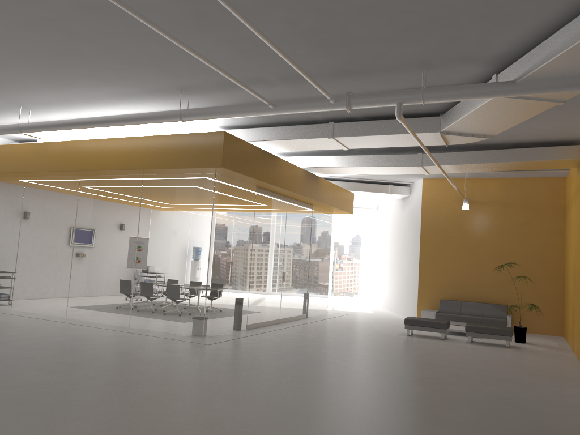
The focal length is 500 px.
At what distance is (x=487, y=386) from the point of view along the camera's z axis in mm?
7272

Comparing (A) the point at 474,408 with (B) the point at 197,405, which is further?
(A) the point at 474,408

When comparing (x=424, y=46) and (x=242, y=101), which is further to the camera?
(x=242, y=101)

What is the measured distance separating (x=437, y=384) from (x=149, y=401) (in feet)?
13.1

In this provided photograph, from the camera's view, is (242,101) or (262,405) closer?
(262,405)

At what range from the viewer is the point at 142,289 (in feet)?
34.8

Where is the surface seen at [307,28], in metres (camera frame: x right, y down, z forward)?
(0.21, -2.34, 6.23)

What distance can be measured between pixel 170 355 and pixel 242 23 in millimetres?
5110

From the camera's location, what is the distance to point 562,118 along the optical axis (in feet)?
29.9

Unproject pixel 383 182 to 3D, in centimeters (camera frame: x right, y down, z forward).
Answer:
(321, -120, 1729)

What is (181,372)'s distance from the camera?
6910 millimetres

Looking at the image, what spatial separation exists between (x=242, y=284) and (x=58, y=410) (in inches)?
249

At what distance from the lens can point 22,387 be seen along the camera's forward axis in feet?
18.7

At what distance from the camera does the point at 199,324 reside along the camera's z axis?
9.91m

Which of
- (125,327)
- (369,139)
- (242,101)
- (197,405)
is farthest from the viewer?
(125,327)

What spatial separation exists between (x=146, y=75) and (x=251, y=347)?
16.7 ft

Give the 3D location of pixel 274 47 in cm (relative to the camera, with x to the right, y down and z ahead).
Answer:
(-17, -195, 577)

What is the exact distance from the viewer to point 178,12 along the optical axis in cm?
604

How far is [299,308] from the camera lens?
555 inches

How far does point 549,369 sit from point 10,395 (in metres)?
8.39

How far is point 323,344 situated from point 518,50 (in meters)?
6.35

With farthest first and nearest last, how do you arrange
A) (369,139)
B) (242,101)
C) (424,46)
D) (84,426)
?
(369,139) → (242,101) → (424,46) → (84,426)

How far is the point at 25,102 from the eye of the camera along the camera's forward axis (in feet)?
33.7
